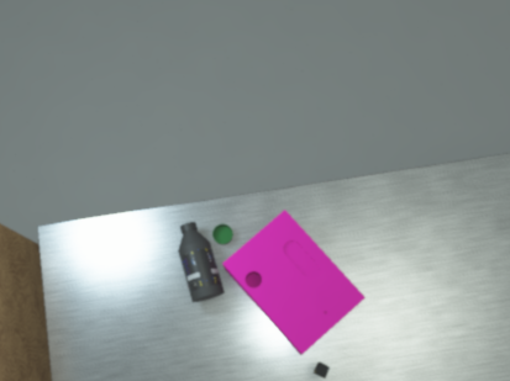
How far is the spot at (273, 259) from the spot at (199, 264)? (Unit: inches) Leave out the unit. 5.1
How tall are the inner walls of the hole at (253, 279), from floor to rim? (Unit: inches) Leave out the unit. 1.2
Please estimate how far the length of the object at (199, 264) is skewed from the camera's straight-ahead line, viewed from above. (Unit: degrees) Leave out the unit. 13
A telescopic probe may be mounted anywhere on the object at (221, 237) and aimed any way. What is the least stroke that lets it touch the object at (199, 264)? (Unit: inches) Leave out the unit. 0.5
